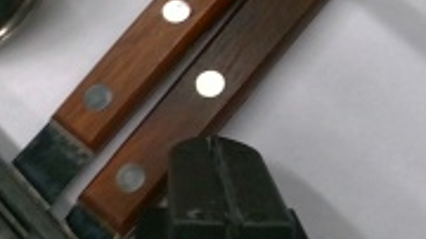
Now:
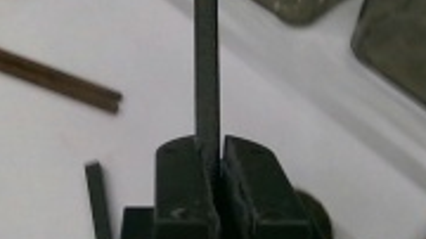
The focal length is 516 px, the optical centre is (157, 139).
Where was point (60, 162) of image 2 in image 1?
out of view
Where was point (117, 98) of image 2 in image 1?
out of view
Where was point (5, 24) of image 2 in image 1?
out of view
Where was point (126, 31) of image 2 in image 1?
out of view
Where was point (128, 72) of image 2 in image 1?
out of view
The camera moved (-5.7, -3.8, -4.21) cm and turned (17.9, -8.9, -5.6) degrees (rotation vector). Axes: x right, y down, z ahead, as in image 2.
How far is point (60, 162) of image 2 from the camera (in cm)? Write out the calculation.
Same point in image 1: out of view, so can't triangulate
Depth ~ 21.1 cm
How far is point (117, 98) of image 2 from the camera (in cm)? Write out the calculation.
Same point in image 1: out of view, so can't triangulate
Depth ~ 22.3 cm
